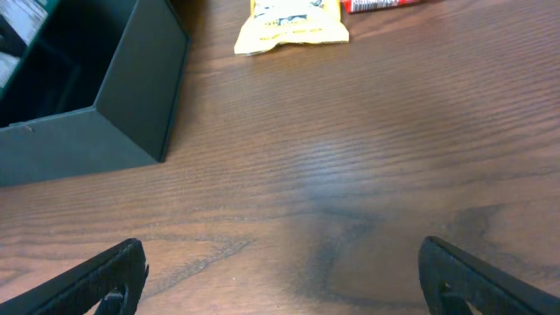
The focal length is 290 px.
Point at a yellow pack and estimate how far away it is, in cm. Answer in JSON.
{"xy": [286, 21], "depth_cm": 27.6}
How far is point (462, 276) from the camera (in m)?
0.07
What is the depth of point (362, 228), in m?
0.18
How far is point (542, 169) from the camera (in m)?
0.17
